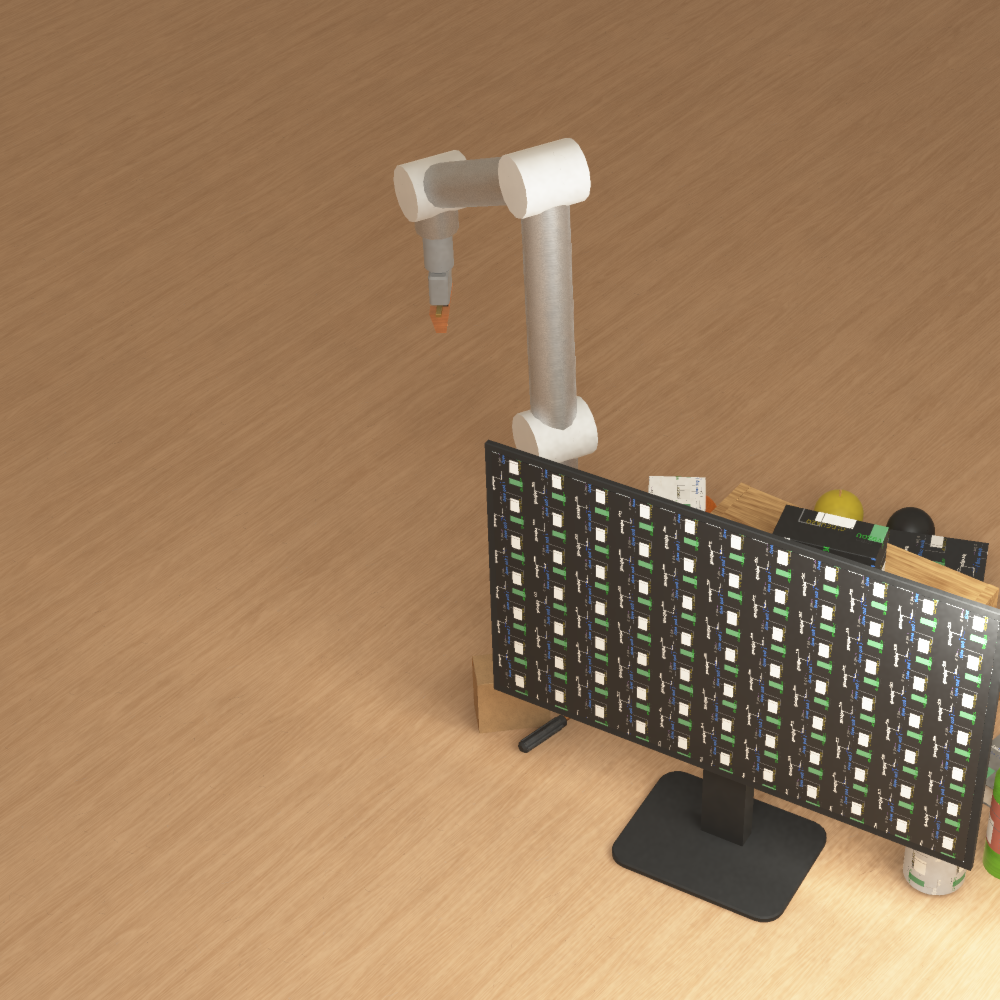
Q: how far apart the monitor at (x=740, y=678) and the screwdriver at (x=542, y=733)
A. 0.22 m B. 0.40 m C. 0.72 m
A: B
Q: Checking: how far is the point at (x=61, y=840) from my camera right now?
A. 2.80 m B. 4.66 m
A: A
Q: depth of the point at (x=551, y=561)
A. 1.67 m B. 1.07 m C. 2.62 m D. 4.11 m
A: C
Q: In this image, is the screwdriver at (x=542, y=733) over 6 m away from the camera?
A. No B. Yes
A: A
Q: Does the monitor at (x=740, y=678) sit beyond the 4 m mark from the camera?
A. No B. Yes
A: A
